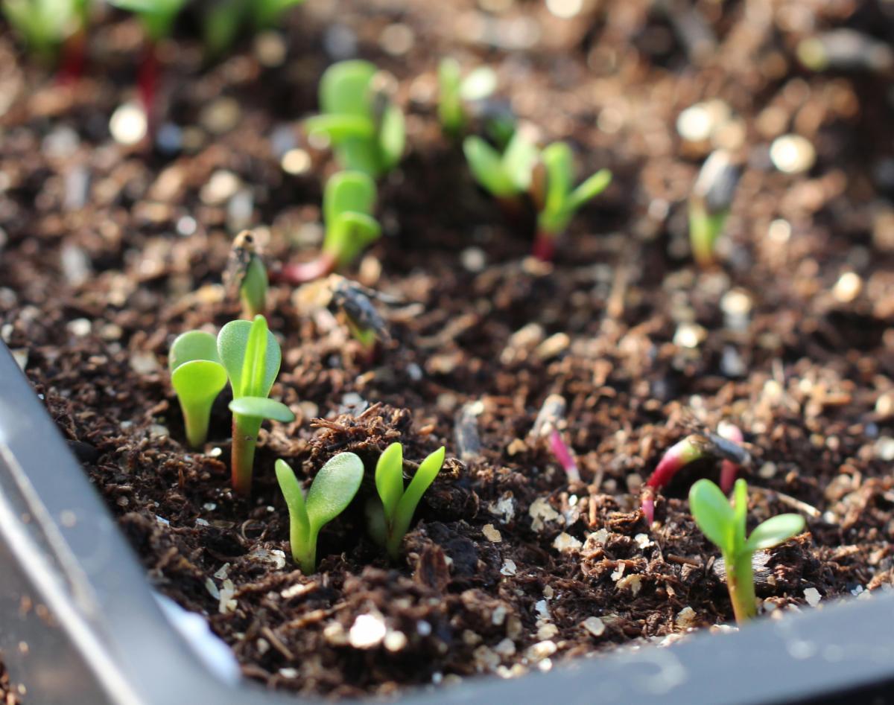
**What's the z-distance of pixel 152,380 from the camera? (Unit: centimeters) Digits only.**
23

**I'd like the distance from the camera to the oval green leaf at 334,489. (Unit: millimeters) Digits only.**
197

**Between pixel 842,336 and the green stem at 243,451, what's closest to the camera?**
green stem at 243,451

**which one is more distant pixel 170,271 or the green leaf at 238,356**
pixel 170,271

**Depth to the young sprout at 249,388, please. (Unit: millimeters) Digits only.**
201

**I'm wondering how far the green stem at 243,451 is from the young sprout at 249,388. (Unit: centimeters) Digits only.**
1

